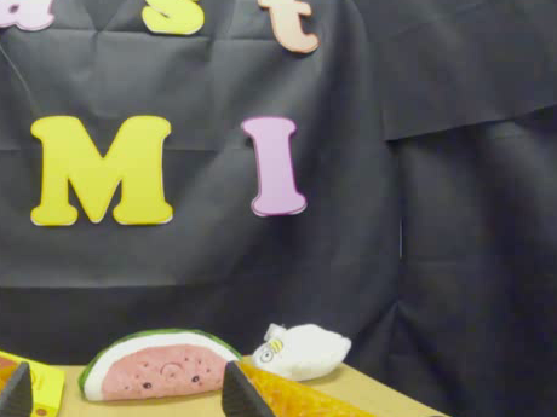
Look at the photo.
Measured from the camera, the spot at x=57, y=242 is 81.8cm away.
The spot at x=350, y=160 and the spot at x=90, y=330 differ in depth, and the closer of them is the spot at x=90, y=330.
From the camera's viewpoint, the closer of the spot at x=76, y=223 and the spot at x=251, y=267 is the spot at x=76, y=223.
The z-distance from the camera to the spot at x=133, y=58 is 93.4cm.
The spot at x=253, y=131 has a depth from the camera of 105.3cm.
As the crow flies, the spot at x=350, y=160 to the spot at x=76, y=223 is 80.4cm.
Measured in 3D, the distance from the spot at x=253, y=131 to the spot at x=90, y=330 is 73.6cm.
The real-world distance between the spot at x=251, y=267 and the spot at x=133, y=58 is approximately 72.2cm.
